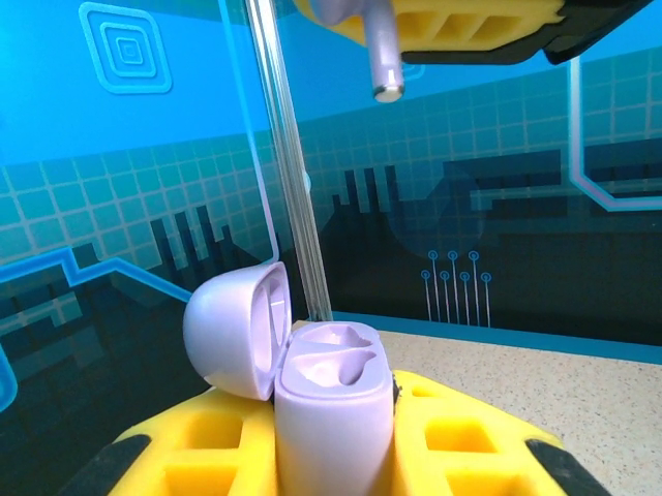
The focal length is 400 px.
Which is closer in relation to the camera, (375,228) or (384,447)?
(384,447)

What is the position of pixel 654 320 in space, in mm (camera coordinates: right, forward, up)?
(469, 578, -107)

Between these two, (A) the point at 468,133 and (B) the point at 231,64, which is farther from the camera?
(B) the point at 231,64

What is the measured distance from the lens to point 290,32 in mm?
746

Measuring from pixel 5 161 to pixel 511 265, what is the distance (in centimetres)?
71.3

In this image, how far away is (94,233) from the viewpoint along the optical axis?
529 mm

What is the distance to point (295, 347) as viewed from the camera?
0.078 m

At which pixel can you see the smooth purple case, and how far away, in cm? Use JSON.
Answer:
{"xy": [333, 414], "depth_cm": 5.9}

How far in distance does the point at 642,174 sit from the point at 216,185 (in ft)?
2.085

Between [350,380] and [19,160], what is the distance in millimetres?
546

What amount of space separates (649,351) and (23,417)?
823 mm

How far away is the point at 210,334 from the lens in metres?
0.064

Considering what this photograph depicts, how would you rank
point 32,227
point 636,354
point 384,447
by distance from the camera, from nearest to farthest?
point 384,447 → point 32,227 → point 636,354

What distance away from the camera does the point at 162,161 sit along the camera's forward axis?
0.610 metres

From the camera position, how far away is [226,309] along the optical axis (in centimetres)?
6.5

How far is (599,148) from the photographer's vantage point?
551 millimetres

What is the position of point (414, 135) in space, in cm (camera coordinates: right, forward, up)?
(14.2, 68.6, 19.0)

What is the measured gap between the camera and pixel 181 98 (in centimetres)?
63.7
